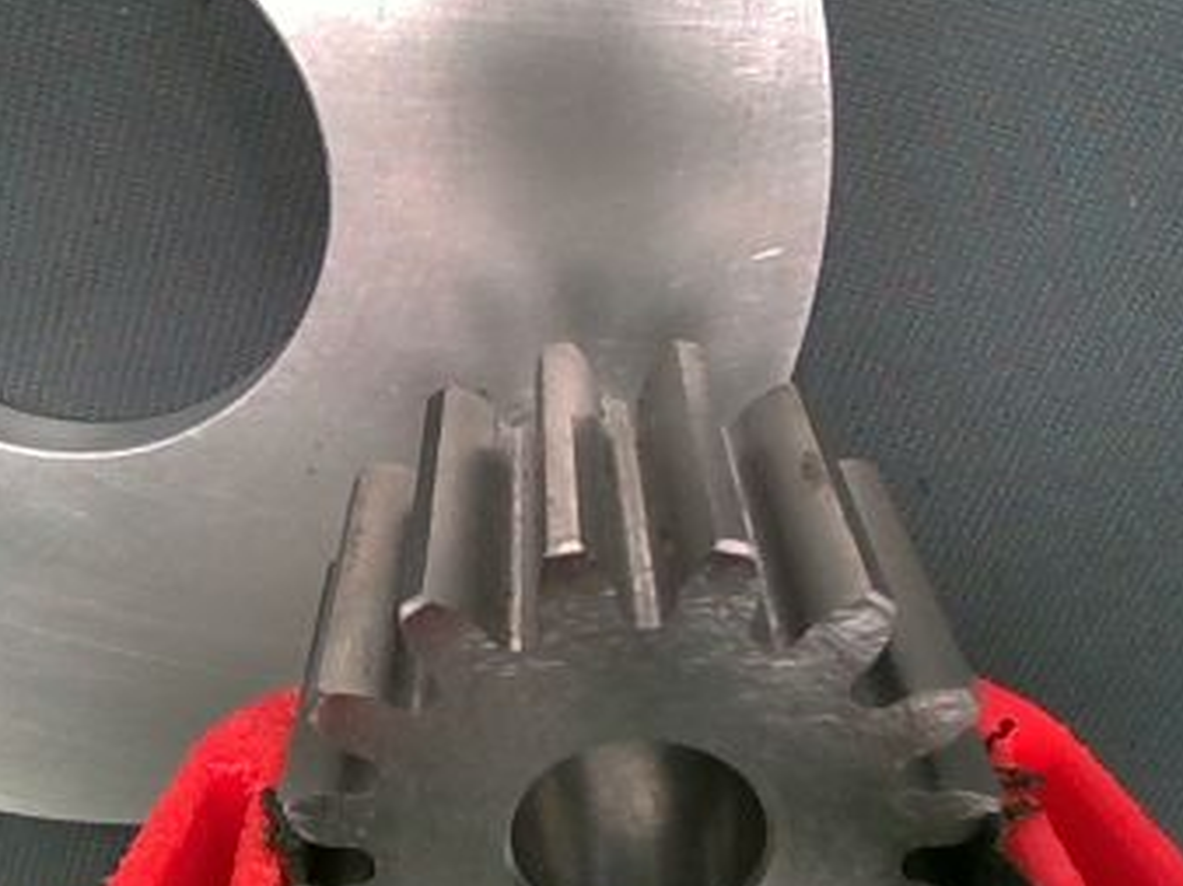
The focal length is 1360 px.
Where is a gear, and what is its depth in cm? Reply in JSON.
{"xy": [582, 618], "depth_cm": 7.3}
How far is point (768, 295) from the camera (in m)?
0.120
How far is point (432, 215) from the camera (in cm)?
11.7
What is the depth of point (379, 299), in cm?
12.1
